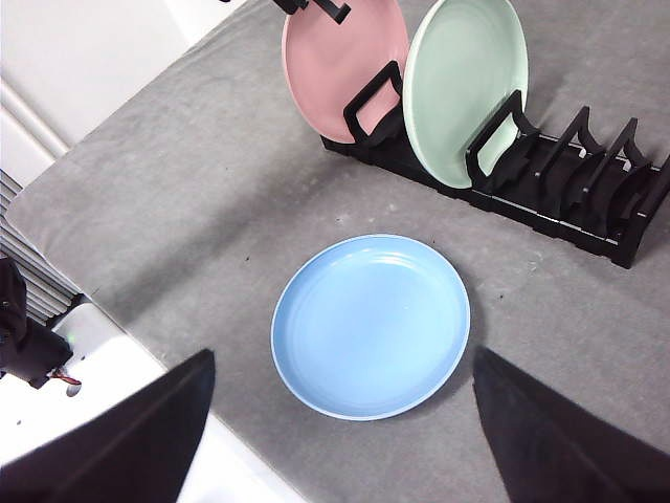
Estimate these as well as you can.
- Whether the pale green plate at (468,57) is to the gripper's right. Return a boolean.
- True
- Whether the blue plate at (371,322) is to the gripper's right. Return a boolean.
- True
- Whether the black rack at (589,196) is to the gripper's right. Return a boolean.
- True
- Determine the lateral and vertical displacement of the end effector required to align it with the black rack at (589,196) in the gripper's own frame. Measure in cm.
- 22.4 cm right, 3.9 cm down
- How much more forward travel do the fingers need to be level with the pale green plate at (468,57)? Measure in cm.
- 42.2 cm
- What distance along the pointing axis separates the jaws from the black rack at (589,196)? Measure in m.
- 0.315 m
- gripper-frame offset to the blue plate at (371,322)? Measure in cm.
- 2.8 cm right, 16.9 cm down, 31.4 cm forward
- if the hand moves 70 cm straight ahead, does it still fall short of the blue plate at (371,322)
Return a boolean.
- False
